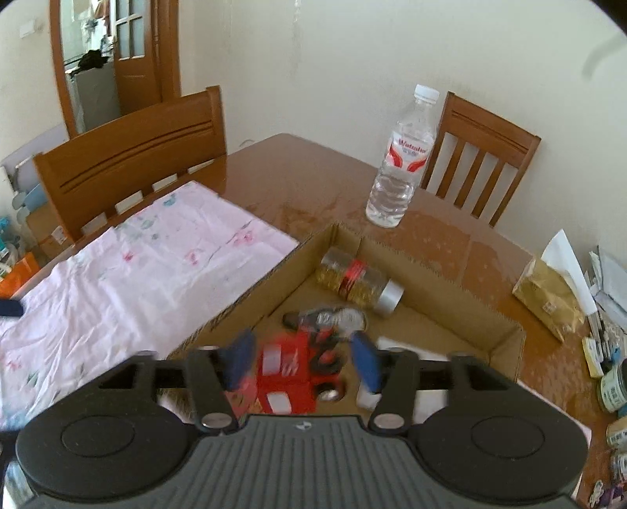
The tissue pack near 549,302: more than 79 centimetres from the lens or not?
No.
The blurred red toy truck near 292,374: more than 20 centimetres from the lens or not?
No.
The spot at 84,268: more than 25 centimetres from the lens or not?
Yes.
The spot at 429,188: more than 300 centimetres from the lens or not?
No.
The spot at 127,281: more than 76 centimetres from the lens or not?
No.
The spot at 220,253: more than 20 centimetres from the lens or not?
Yes.
